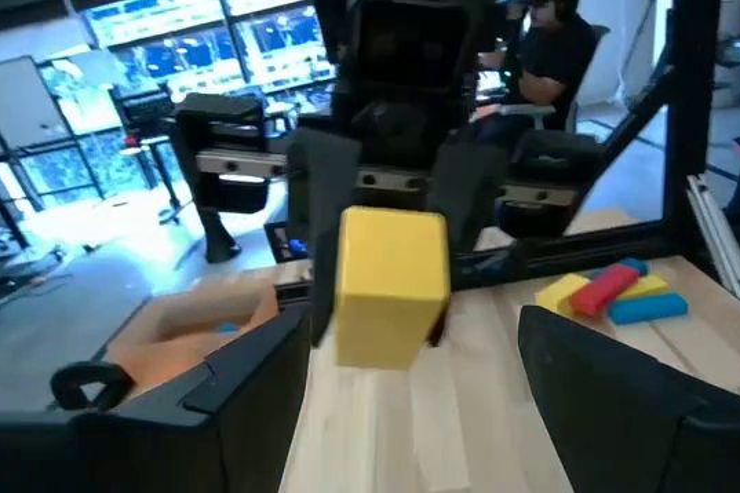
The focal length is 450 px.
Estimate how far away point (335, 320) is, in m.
0.13
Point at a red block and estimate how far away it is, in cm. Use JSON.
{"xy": [591, 299], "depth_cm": 50.1}
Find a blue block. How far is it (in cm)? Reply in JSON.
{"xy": [656, 307], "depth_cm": 48.0}
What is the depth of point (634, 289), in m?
0.52
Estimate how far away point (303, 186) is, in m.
0.19
